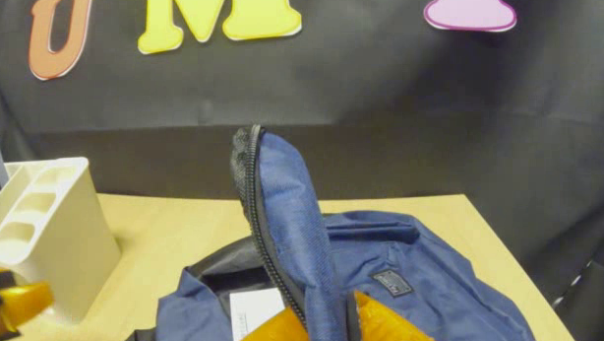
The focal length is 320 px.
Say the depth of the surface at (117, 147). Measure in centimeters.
66.2

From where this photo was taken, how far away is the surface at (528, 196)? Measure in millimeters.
531

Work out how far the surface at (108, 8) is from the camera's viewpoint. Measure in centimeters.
55.2

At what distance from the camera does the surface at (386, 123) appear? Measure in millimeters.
545

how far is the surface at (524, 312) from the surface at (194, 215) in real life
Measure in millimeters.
592

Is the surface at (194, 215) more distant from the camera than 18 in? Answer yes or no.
yes

